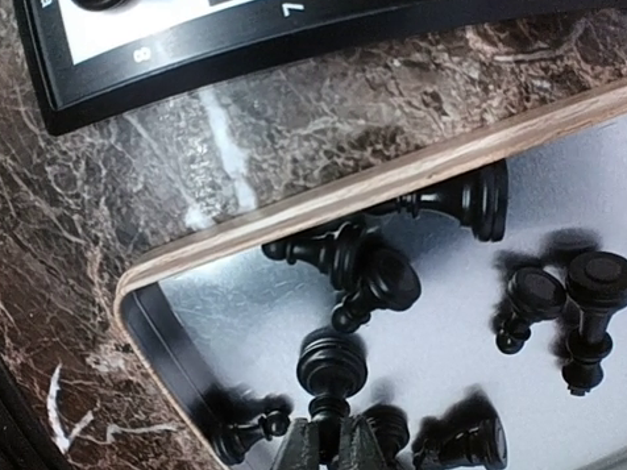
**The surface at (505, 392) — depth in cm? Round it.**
Measured from the camera, the surface at (505, 392) is 13 cm away.

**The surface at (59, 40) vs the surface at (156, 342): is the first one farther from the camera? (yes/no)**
No

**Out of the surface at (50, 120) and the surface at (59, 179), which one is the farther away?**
Out of the surface at (50, 120) and the surface at (59, 179), the one further from the camera is the surface at (59, 179).

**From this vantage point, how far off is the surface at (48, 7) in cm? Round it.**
The camera is separated from the surface at (48, 7) by 8 cm.

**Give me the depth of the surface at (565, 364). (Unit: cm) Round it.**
Looking through the camera, the surface at (565, 364) is about 12 cm away.

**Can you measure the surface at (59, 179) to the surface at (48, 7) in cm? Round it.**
In the real scene, the surface at (59, 179) and the surface at (48, 7) are separated by 5 cm, point to point.

